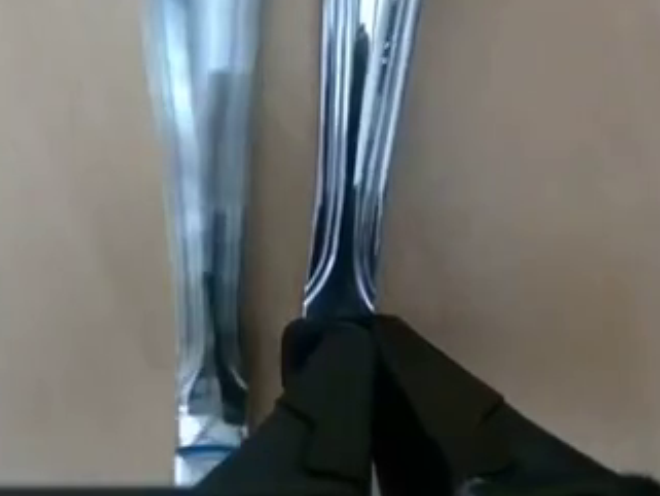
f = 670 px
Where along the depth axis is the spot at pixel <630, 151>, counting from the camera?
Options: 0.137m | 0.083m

0.083m

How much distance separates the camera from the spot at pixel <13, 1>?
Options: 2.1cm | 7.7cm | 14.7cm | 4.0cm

7.7cm

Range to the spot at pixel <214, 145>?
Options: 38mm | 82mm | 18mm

82mm

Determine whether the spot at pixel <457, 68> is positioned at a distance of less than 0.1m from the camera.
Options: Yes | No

Yes

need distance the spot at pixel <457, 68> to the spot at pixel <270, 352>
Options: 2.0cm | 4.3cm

4.3cm

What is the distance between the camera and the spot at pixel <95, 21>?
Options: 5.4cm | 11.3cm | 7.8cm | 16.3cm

7.8cm

